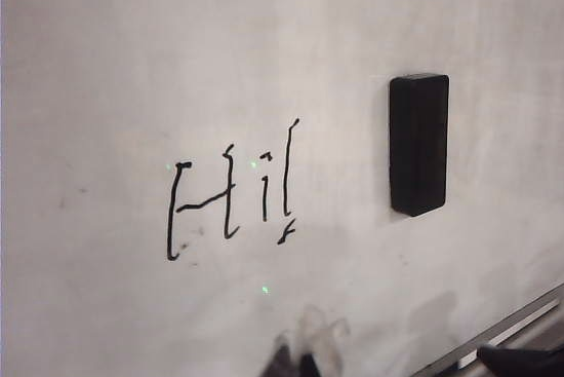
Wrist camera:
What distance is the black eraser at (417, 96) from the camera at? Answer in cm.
39.5

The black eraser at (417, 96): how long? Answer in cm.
12.6

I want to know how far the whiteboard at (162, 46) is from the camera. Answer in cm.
28.2

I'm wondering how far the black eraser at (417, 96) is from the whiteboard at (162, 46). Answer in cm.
20.7

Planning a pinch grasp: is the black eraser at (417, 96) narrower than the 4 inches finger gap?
yes

